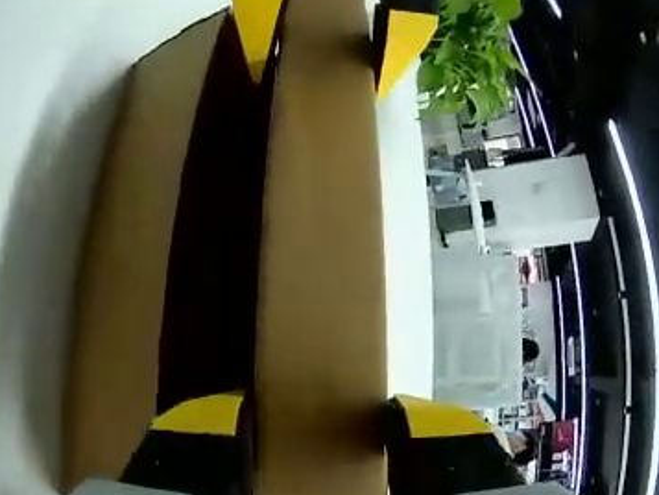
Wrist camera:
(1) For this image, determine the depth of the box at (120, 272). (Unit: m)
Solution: It's about 0.167 metres away.
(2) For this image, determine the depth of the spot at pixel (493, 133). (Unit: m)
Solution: It's about 5.094 metres away.
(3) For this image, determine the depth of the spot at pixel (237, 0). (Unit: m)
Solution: It's about 0.131 metres away.
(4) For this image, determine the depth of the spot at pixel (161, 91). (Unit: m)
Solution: It's about 0.195 metres away.
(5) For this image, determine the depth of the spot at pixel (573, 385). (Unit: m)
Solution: It's about 4.681 metres away.
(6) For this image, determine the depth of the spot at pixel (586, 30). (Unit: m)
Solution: It's about 3.290 metres away.
